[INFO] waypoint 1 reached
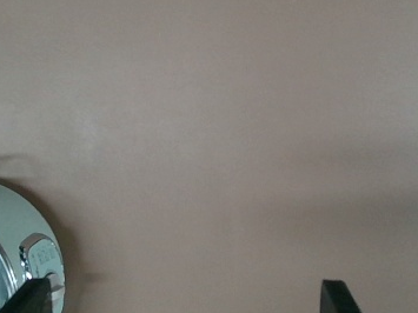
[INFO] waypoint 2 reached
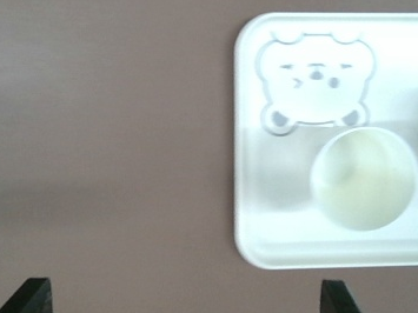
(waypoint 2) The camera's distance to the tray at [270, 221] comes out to 16.1 inches.
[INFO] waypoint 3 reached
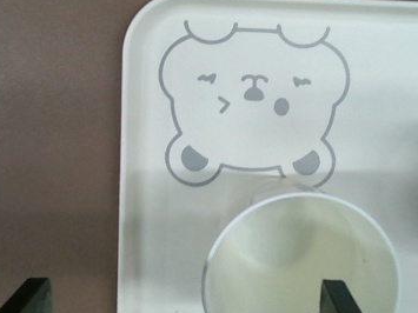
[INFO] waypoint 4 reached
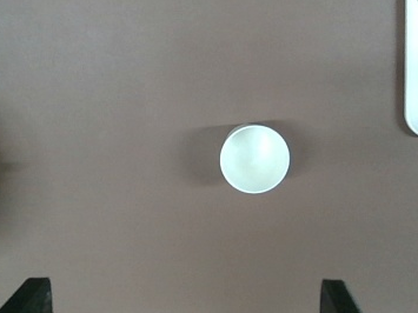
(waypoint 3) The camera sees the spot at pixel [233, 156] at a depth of 10.0 inches.
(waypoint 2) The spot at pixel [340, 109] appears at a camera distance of 15.5 inches.
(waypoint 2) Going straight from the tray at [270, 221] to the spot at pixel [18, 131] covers 9.2 inches.
